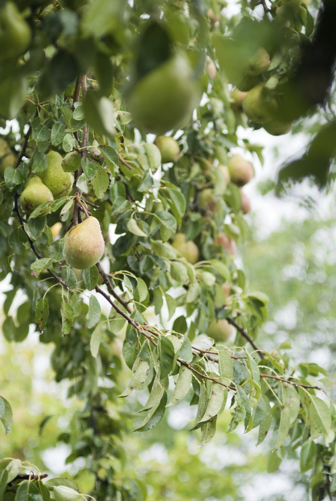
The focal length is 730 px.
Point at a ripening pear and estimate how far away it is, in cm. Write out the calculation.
Position in the image: (165, 96)
Endpoints: (140, 127), (190, 66)
Apparent size = sqrt((190 - 140)**2 + (127 - 66)**2) = 79 px
Physical size ~ 8.0 cm
Distance = focal length * physical size / apparent size = 730 * 8.0 / 79 = 73.9 cm
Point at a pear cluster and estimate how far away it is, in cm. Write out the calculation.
Position in the image: (259, 96)
Endpoints: (249, 60), (272, 135)
Apparent size = sqrt((272 - 249)**2 + (135 - 60)**2) = 78 px
Physical size ~ 11.8 cm
Distance = focal length * physical size / apparent size = 730 * 11.8 / 78 = 110.4 cm
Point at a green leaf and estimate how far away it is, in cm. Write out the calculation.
Position in the image: (265, 422)
Endpoints: (258, 445), (267, 397)
Apparent size = sqrt((267 - 258)**2 + (445 - 397)**2) = 49 px
Physical size ~ 7.9 cm
Distance = focal length * physical size / apparent size = 730 * 7.9 / 49 = 117.7 cm
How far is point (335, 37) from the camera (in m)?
0.70
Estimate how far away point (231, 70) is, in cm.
73.2
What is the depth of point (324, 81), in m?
0.70
